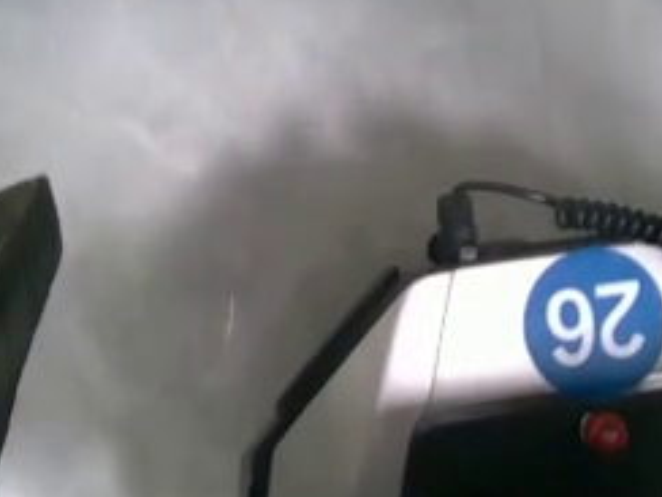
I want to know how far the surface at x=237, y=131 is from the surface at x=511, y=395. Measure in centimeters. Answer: 34.9 cm or so.
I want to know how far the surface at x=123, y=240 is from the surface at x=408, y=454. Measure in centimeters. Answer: 33.5 cm or so.
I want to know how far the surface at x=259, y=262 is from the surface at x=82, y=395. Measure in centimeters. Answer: 18.9 cm or so.
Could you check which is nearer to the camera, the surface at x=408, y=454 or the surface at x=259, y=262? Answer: That would be the surface at x=408, y=454.
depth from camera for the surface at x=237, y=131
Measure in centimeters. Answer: The surface at x=237, y=131 sits about 77.0 cm away.
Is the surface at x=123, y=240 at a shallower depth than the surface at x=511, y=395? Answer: no
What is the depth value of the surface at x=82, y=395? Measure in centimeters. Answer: Depth: 75.3 cm.
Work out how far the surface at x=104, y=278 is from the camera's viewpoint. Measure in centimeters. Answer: Approximately 75.3 cm.
